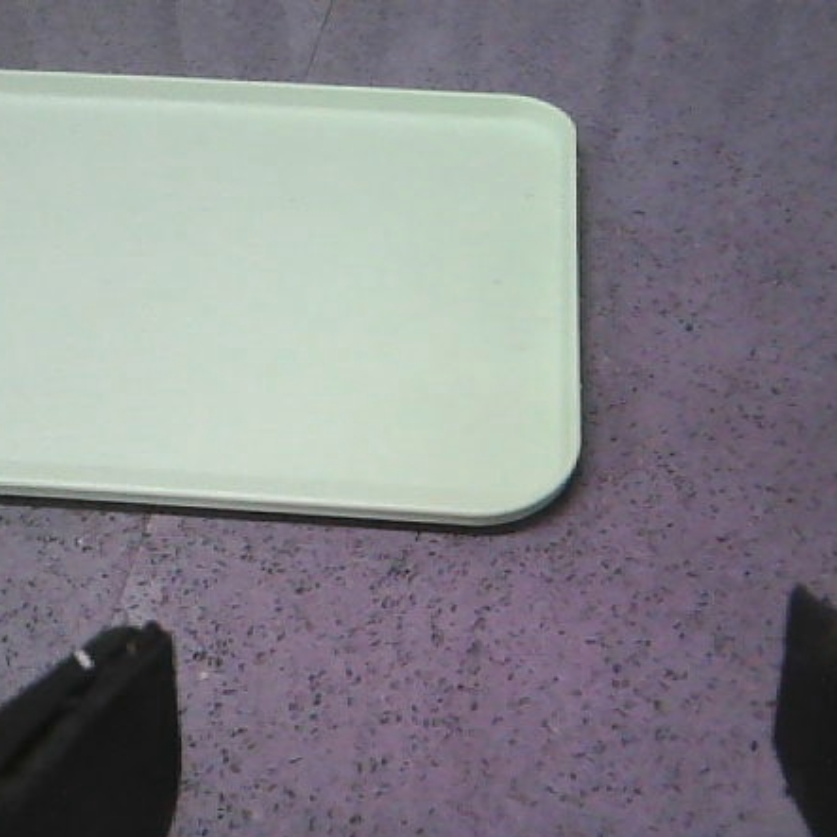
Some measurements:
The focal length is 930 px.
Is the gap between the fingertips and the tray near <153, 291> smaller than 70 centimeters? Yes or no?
yes
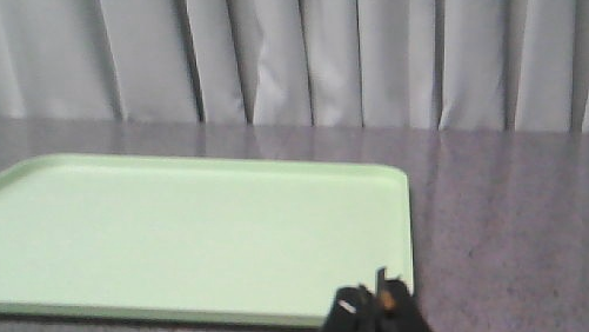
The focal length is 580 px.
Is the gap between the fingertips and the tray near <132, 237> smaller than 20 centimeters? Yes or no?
no
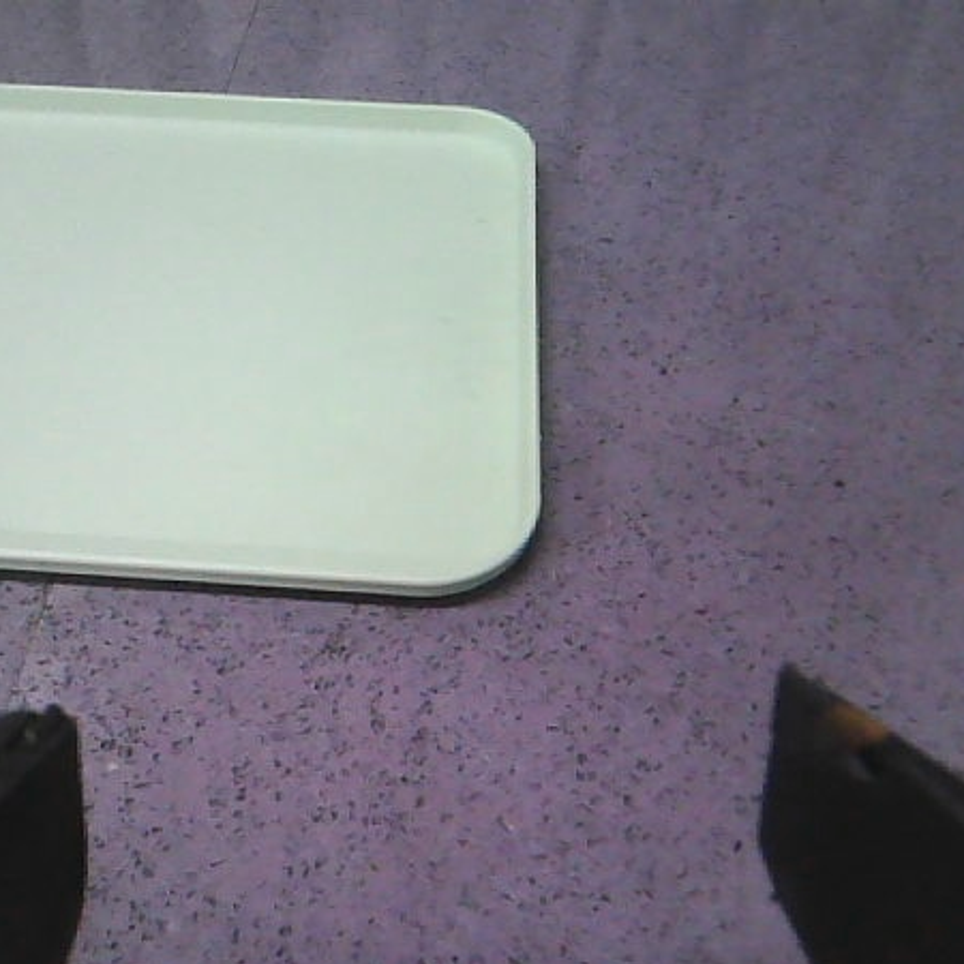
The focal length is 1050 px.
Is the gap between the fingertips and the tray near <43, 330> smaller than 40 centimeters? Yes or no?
yes
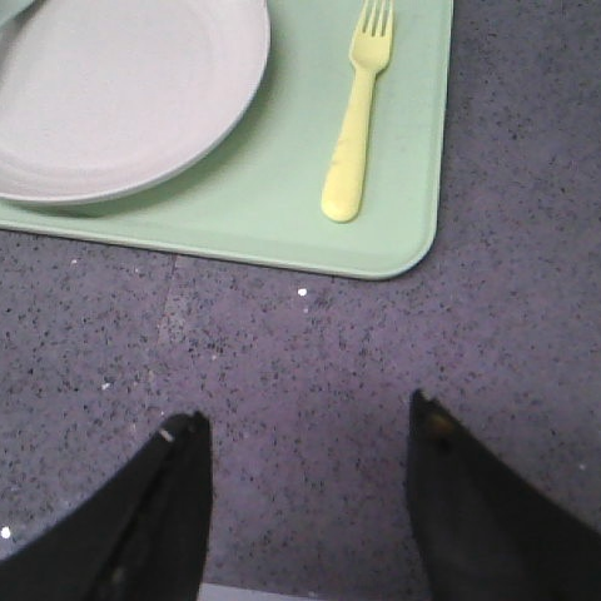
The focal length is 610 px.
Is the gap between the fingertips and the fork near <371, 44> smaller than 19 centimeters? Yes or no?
no
